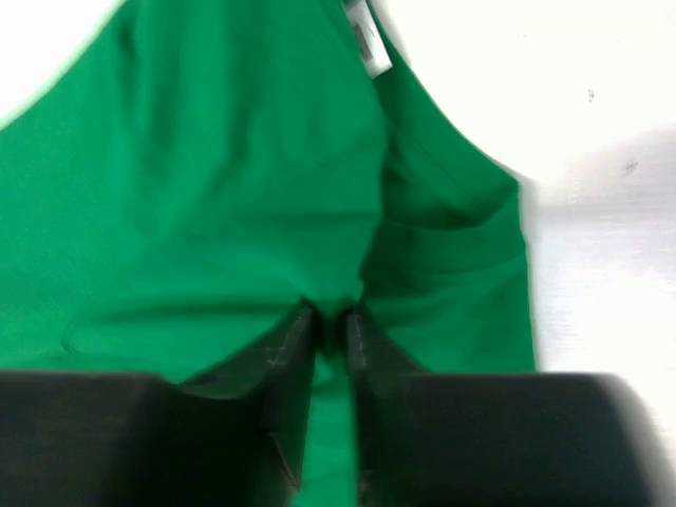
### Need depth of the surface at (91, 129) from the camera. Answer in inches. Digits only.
9.1

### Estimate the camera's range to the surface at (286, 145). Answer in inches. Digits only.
7.6

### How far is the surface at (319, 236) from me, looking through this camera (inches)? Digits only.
7.8

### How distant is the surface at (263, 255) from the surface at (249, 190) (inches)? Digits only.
1.3

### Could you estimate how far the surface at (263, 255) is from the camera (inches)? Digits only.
8.2

